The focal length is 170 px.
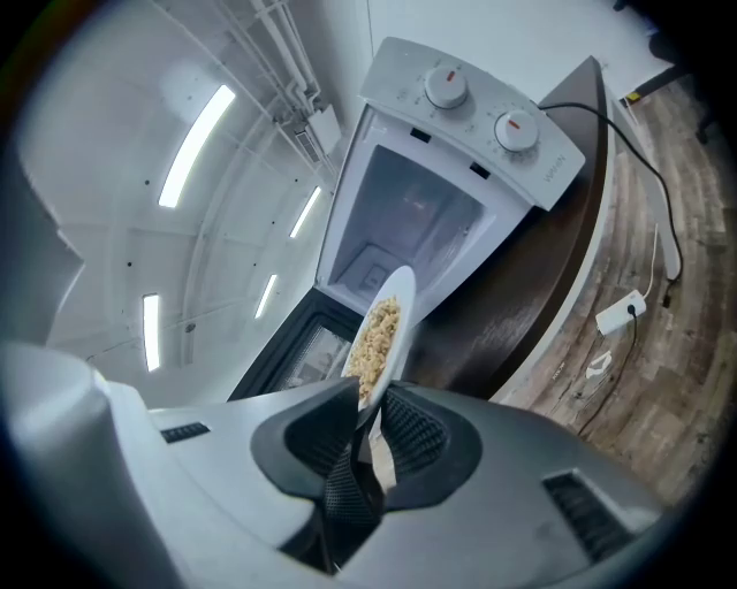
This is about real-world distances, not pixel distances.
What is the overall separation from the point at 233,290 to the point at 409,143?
440.5 centimetres

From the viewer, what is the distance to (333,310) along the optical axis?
1.174 feet

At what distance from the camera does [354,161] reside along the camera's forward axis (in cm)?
19.8

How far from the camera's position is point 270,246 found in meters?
3.75

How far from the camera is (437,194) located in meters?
0.40

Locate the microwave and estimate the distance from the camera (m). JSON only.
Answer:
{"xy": [445, 200], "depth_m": 0.402}

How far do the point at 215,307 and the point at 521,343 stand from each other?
4437 mm

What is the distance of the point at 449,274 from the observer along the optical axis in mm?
254

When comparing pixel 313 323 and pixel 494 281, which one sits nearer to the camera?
pixel 494 281

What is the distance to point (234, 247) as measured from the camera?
9.092 feet

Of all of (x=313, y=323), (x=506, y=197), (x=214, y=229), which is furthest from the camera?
(x=214, y=229)

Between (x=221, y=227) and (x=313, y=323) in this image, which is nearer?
(x=313, y=323)

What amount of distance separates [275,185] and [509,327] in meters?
3.88

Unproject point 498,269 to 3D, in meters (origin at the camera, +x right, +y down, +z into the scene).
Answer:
(0.177, -0.029, 0.206)

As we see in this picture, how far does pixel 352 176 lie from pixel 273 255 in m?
4.55

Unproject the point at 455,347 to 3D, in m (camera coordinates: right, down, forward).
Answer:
(0.117, 0.079, 0.216)

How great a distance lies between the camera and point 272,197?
115.24 inches

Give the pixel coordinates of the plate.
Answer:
(400,290)

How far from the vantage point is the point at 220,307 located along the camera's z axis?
10.176 feet
